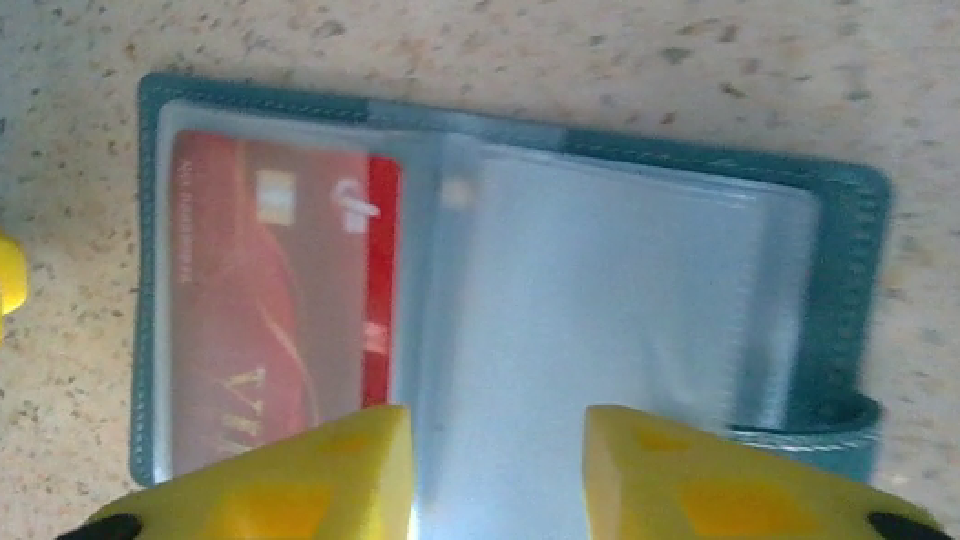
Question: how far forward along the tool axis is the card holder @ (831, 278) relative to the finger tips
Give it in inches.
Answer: The card holder @ (831, 278) is 1.5 inches ahead.

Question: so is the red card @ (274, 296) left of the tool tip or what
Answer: yes

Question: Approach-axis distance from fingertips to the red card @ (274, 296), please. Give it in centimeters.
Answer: 5.2 centimeters along the approach axis.

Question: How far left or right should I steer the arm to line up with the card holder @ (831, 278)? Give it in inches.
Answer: Estimate: 2.3 inches right.

